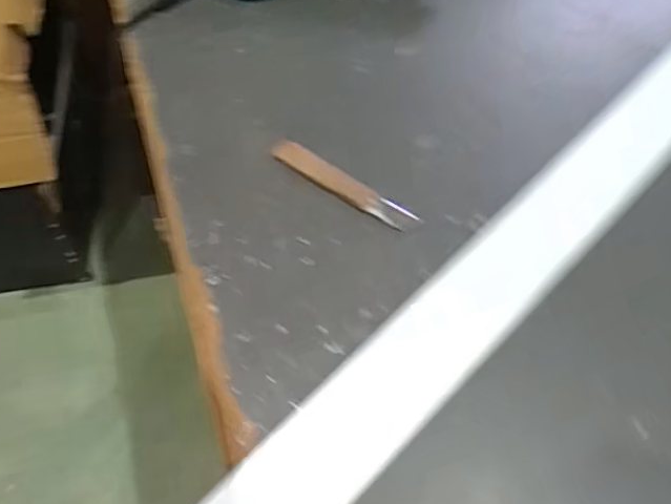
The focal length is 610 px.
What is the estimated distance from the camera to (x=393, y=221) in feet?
1.60

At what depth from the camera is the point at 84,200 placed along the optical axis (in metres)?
1.47

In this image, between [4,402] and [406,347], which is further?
[4,402]

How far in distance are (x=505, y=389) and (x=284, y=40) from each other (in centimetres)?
41.4

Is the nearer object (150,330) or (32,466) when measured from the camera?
(32,466)

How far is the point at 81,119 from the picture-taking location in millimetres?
1428

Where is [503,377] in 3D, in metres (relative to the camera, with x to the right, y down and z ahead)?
(0.112, 0.083, 0.403)

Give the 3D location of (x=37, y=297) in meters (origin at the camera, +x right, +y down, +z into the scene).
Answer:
(-0.650, 0.100, 1.317)

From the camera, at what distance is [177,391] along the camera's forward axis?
3.998 ft

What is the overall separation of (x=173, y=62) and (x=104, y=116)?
0.93m

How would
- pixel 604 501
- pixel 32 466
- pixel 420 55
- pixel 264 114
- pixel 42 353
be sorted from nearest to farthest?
pixel 604 501 < pixel 264 114 < pixel 420 55 < pixel 32 466 < pixel 42 353

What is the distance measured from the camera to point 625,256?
1.455 ft

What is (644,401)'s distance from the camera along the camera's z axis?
40.1 cm

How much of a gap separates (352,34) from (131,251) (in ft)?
2.90

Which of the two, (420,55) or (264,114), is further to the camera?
(420,55)

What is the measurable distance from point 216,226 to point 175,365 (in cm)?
83.3

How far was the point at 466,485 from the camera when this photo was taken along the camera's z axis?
37.3cm

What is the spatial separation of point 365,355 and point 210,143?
0.24m

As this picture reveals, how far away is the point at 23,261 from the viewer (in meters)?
1.23

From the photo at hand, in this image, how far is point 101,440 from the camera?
117.3 centimetres

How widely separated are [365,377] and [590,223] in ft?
0.70

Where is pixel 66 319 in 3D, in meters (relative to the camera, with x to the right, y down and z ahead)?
(-0.583, 0.147, 1.309)

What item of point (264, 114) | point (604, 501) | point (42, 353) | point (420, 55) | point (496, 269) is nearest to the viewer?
point (604, 501)
